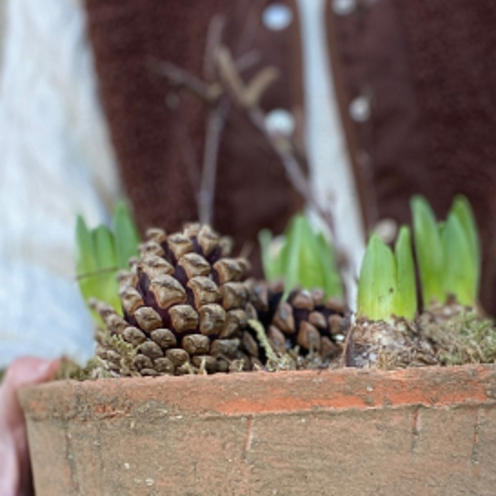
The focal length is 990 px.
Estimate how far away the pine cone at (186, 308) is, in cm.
67.4
